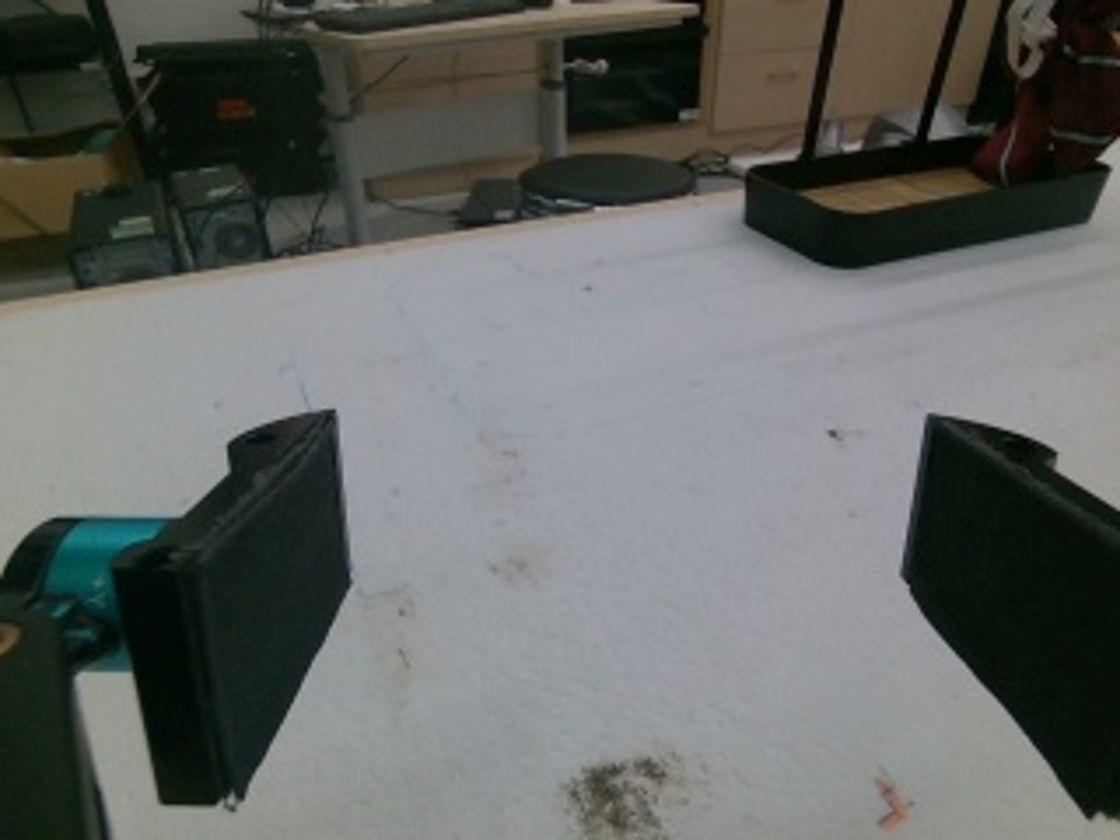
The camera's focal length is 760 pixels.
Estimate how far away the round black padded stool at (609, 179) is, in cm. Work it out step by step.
True size: about 30.4 cm
Endpoints: (519, 183), (694, 176)
Apparent size = sqrt((694 - 519)^2 + (183 - 176)^2) = 175 px
Distance = focal length * true size / apparent size = 760 * 30.4 / 175 = 132.0 cm
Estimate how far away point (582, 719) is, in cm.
17.9
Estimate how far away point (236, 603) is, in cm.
7.2
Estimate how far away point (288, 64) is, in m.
2.383
